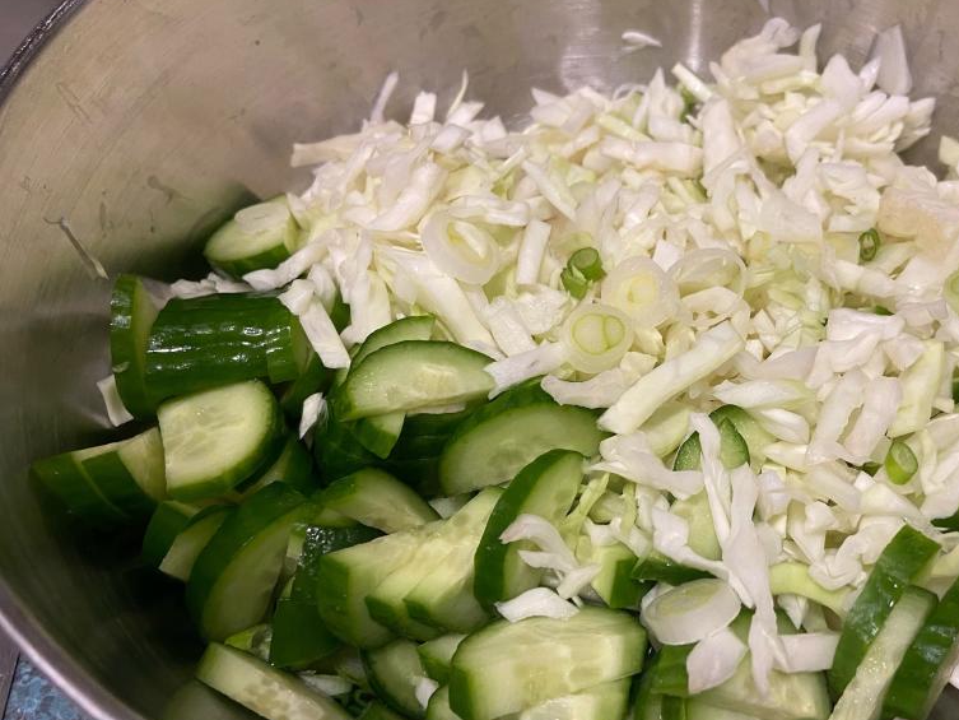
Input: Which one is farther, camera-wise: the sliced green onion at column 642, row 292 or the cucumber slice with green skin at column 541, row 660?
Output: The sliced green onion.
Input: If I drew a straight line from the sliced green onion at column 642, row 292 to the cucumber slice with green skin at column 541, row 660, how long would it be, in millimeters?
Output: 92 mm.
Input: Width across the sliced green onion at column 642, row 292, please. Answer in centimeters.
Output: 1.4 cm.
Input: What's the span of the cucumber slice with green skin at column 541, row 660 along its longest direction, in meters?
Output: 0.039 m.
